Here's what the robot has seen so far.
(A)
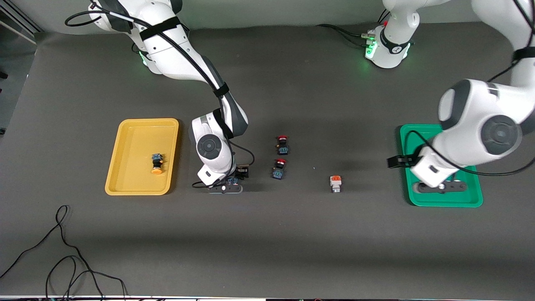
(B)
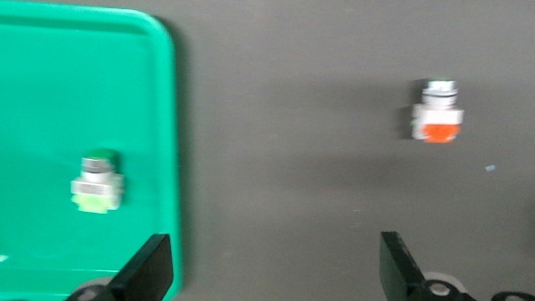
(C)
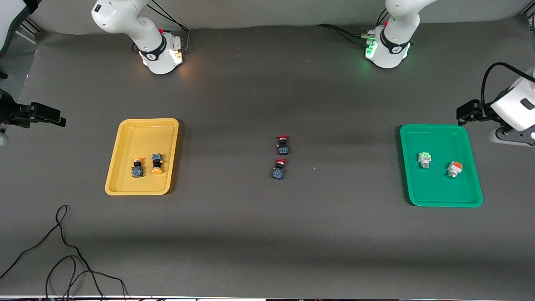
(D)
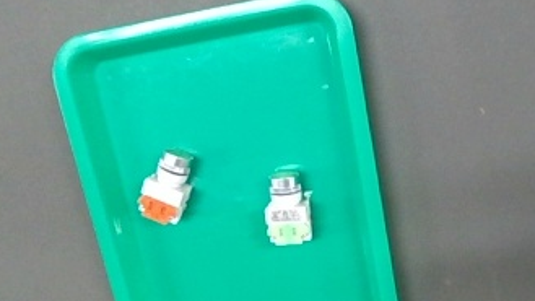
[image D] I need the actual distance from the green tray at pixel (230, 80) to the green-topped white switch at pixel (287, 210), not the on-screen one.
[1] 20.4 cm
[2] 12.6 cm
2
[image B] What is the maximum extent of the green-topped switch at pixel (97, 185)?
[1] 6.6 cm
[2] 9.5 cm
1
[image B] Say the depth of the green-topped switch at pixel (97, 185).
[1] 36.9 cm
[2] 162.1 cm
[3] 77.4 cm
1
